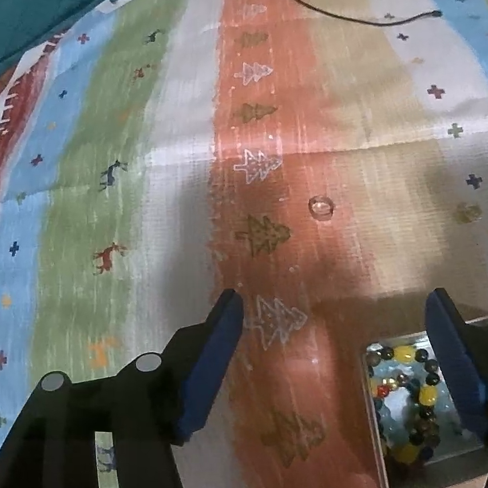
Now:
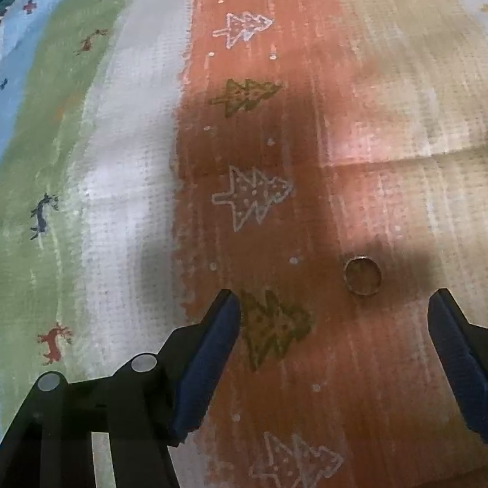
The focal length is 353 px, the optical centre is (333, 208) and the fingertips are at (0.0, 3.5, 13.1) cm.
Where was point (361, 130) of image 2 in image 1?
[325, 132]
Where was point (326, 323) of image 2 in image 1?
[299, 234]
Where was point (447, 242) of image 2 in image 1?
[375, 194]
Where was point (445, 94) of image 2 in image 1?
[379, 114]
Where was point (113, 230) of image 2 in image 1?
[167, 183]
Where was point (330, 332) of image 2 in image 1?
[301, 242]
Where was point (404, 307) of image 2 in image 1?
[347, 228]
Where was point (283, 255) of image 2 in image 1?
[275, 197]
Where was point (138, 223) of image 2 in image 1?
[185, 180]
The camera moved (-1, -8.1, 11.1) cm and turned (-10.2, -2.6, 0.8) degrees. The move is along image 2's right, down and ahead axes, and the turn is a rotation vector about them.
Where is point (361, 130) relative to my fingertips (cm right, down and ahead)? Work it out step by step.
Same point in image 1: (325, 132)
Lens distortion: small
Without the rotation = (325, 132) rotated by (10.2, 2.6, -0.8) degrees = (339, 63)
Disparity in y = 63 - 130 = -67 px
Pixels from centre = 63 - 208 = -145 px
Depth = (focal length * move down - pixels from centre * move ahead) / disparity = (353 * (-8.1) - (-145) * 11.1) / (-67) = (-2859.3 - (-1609.5)) / (-67) = -1249.8 / (-67) = 18.7 cm
Right of the camera: about 1.5 cm
Down from the camera: about -4.3 cm
From the fingertips = (right, down, depth) - fingertips = (1.5, -4.3, 18.7) - (0.0, 3.5, 13.1) = (1.5, -7.8, 5.6) cm
Would the fingertips close on that exact spot? no
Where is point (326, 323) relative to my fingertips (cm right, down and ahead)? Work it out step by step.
Same point in image 1: (299, 234)
Lens distortion: small
Without the rotation = (299, 234) rotated by (10.2, 2.6, -0.8) degrees = (315, 171)
Disparity in y = 171 - 323 = -152 px
Pixels from centre = 171 - 208 = -37 px
Depth = (focal length * move down - pixels from centre * move ahead) / disparity = (353 * (-8.1) - (-37) * 11.1) / (-152) = (-2859.3 - (-410.7)) / (-152) = -2448.6 / (-152) = 16.1 cm
Right of the camera: about -0.3 cm
Down from the camera: about 5.4 cm
From the fingertips = (right, down, depth) - fingertips = (-0.3, 5.4, 16.1) - (0.0, 3.5, 13.1) = (-0.3, 1.9, 3.0) cm
Would the fingertips close on that exact spot? no
